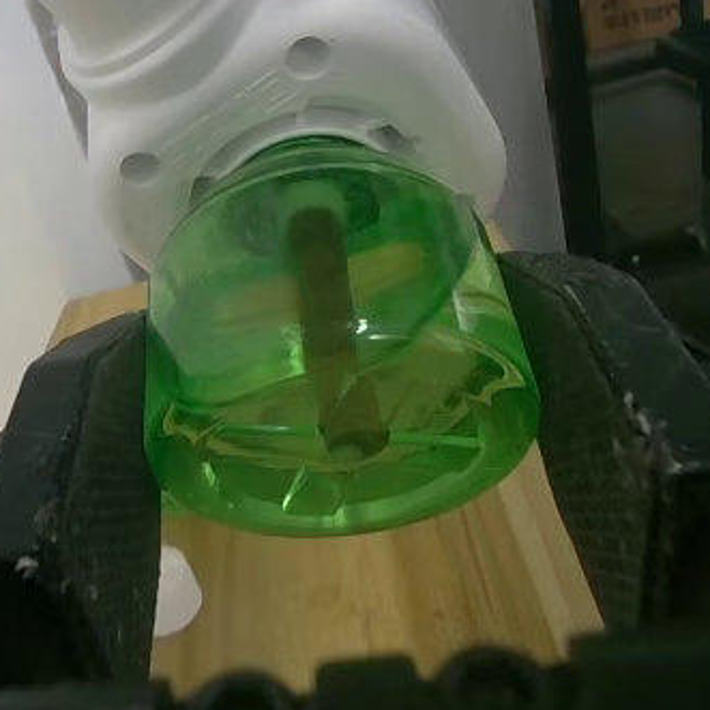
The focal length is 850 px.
<question>Find the true width of the green bottle. Give it in inches. Number only.</question>
<answer>1.6</answer>
